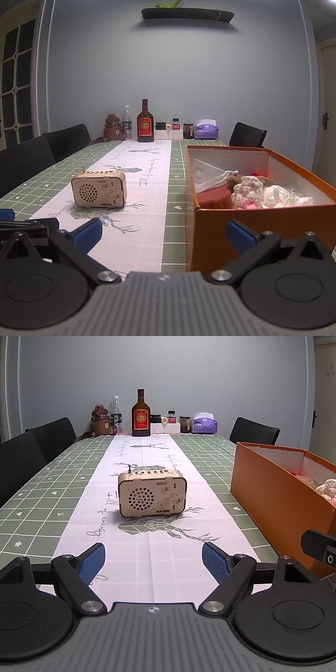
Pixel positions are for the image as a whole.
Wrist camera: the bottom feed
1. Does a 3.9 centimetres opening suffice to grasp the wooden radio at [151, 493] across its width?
no
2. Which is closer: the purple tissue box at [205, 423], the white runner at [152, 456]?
the white runner
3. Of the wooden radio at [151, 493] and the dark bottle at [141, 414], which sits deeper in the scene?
the dark bottle
